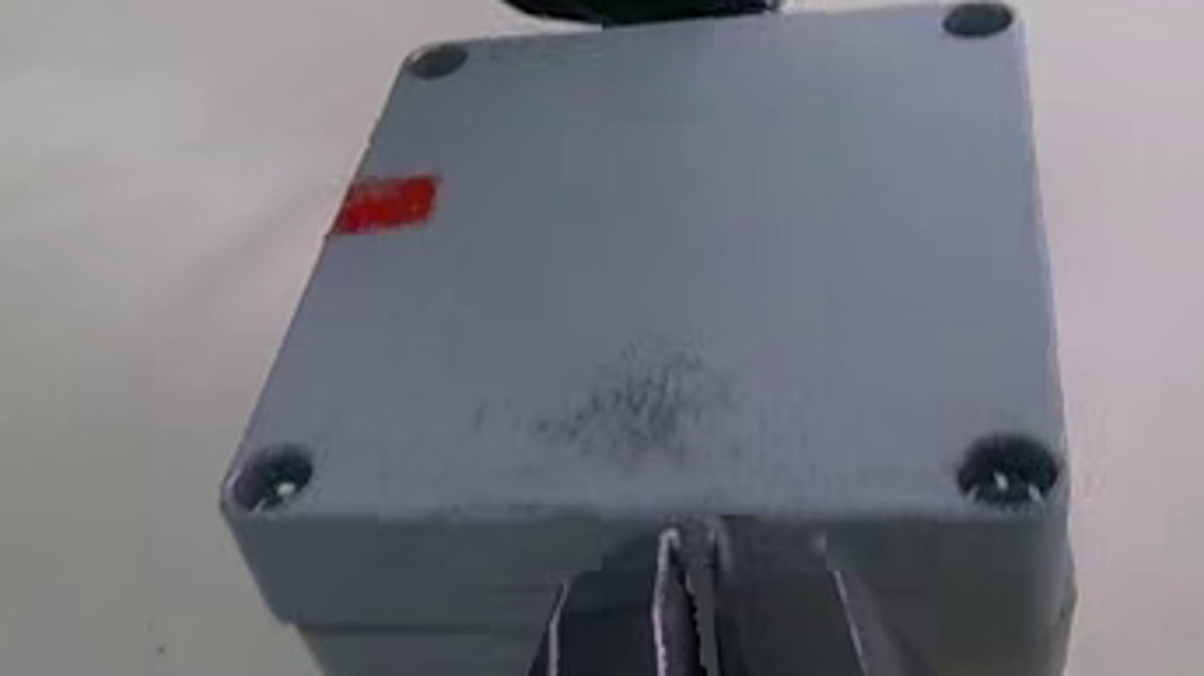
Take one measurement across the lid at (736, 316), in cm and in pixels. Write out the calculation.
Real span ≈ 6.4 cm
Edges: (294, 319), (1047, 314)
Span in the image = √((1047 − 294)² + (319 − 314)²) = 753 px
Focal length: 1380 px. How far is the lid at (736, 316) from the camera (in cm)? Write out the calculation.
Distance = focal length × real span ÷ span in the image = 1380 × 6.4 ÷ 753 = 11.7 cm
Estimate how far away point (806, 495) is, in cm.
10.1
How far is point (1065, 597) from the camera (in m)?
0.108
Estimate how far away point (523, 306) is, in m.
0.119
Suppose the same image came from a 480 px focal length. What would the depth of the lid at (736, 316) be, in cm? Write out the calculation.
Distance = focal length × real span ÷ span in the image = 480 × 6.4 ÷ 753 = 4.1 cm
